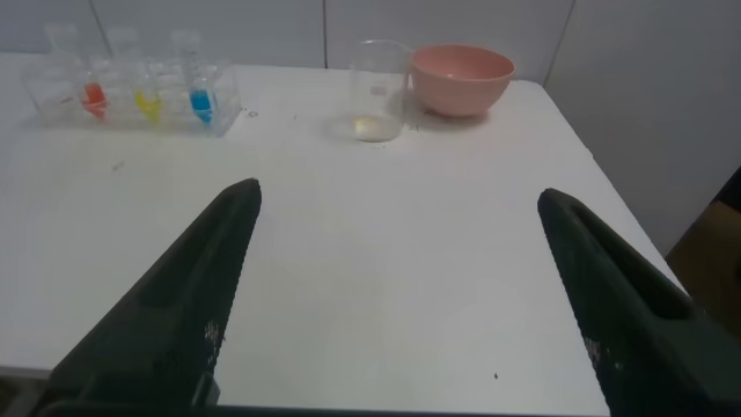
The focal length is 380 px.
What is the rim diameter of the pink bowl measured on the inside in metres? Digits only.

0.14

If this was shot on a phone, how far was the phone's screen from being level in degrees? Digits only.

49

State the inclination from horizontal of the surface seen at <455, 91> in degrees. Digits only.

73

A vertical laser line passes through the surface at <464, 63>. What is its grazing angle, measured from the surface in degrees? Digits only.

20

